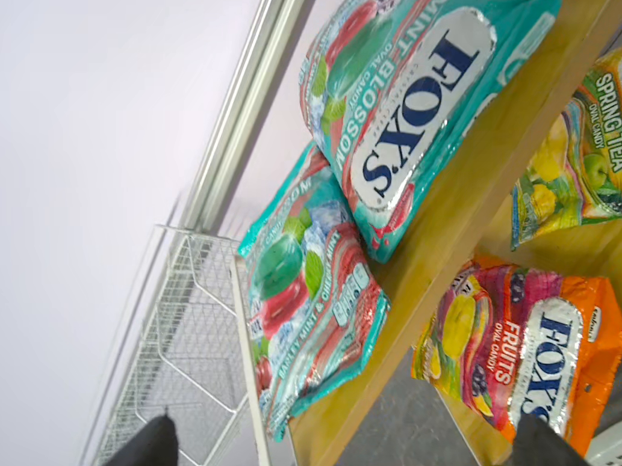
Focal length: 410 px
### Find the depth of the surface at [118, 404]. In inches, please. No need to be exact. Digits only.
25

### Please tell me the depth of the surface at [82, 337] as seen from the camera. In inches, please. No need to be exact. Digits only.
23

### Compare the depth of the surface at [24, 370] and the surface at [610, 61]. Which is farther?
surface at [24, 370]

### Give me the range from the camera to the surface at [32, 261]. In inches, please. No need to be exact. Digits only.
19

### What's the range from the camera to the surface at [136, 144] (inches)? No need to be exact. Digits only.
17

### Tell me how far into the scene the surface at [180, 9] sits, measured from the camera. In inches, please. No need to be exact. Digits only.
14

